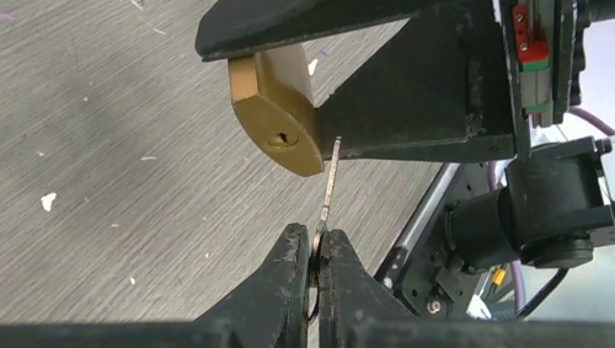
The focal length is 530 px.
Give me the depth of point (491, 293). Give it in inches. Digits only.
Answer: 19.6
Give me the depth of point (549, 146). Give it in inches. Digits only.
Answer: 15.4
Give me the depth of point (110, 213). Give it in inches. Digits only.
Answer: 12.1
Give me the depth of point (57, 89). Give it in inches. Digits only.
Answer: 12.3
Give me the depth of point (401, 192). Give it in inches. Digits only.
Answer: 18.3
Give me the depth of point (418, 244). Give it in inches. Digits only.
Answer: 17.7
